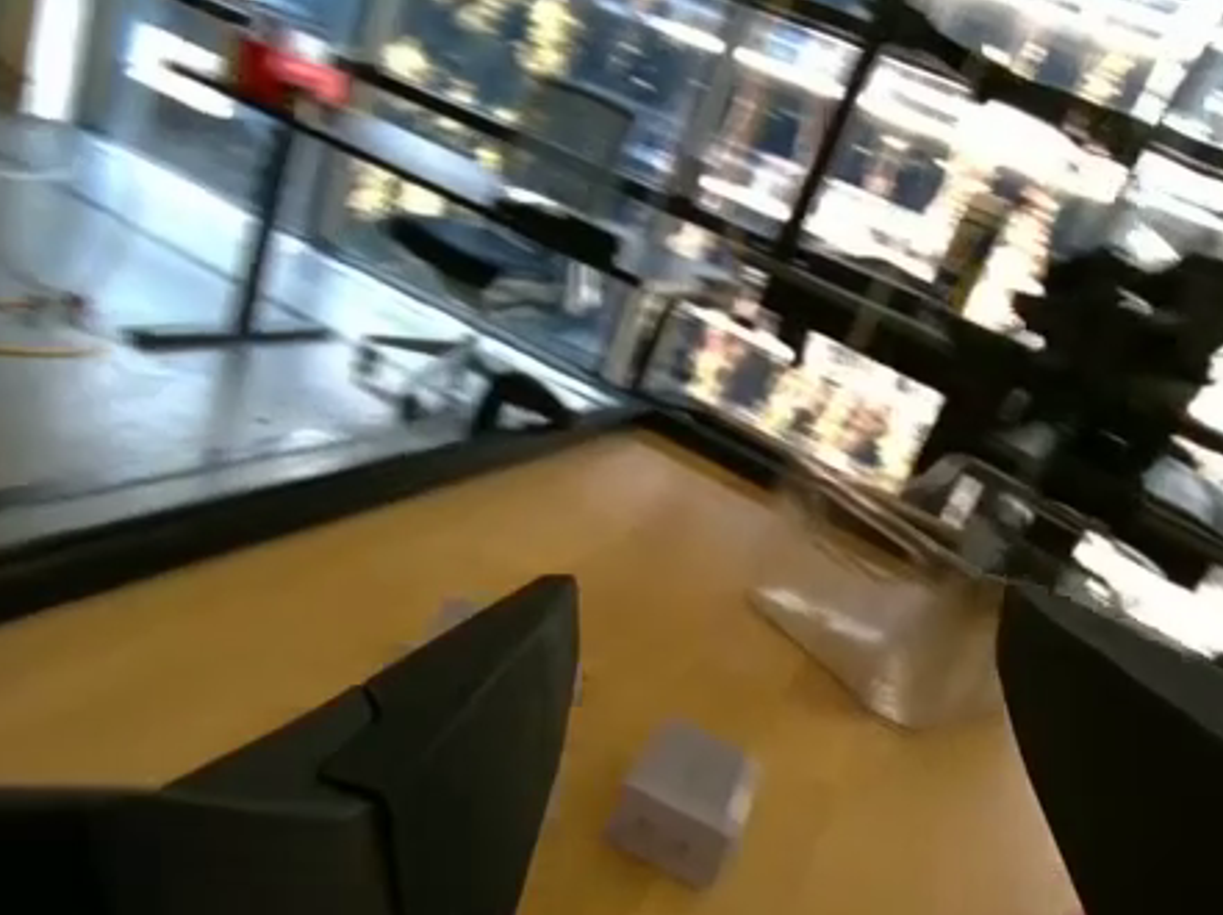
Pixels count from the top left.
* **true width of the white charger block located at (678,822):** 4.8cm
